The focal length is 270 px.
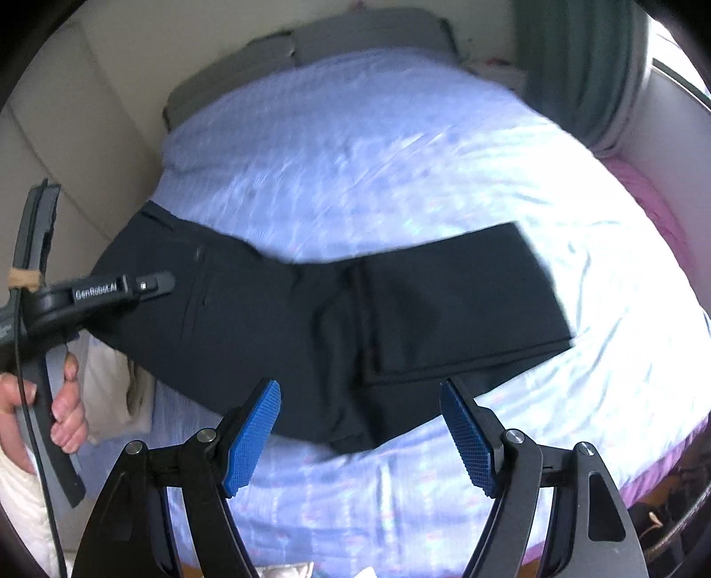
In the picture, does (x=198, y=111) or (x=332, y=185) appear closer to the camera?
(x=332, y=185)

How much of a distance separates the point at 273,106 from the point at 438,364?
3.996 feet

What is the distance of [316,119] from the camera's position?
2.499ft

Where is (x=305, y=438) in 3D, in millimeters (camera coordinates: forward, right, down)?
(308, -69, 164)

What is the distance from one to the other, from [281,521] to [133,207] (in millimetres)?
2095

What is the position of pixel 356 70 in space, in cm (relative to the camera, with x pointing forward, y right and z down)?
(94.0, -2.3, -111.2)

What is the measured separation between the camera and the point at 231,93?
1.00 meters

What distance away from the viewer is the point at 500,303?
0.35 meters

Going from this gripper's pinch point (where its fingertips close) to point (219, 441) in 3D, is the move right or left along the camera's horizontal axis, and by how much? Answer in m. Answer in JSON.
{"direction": "left", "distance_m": 0.047}

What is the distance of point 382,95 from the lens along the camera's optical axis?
2.597ft

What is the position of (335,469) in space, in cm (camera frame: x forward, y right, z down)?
(30.9, -3.3, 21.1)

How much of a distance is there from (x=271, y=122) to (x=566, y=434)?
1228mm

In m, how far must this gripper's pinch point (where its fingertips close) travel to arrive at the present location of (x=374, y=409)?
0.21

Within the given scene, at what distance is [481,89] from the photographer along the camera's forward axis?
0.77 metres

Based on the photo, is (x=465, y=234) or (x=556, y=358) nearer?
(x=556, y=358)

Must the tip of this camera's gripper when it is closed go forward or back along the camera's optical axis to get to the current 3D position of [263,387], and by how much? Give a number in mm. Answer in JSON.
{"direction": "back", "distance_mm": 23}

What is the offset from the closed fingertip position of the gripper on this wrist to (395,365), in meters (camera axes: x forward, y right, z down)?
(0.211, 0.043, 0.039)

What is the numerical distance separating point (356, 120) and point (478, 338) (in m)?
0.73

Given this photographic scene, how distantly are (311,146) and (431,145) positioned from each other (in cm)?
32.3

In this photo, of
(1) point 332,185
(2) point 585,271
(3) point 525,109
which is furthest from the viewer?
(3) point 525,109

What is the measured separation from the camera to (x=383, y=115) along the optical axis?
692 mm

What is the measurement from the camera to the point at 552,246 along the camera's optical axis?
38.0 cm

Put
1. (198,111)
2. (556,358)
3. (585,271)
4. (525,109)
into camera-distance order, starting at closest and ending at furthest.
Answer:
(556,358) → (585,271) → (525,109) → (198,111)

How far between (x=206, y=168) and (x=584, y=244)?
1141mm

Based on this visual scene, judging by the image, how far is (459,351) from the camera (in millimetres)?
336

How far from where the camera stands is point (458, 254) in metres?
0.40

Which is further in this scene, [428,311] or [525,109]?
[525,109]
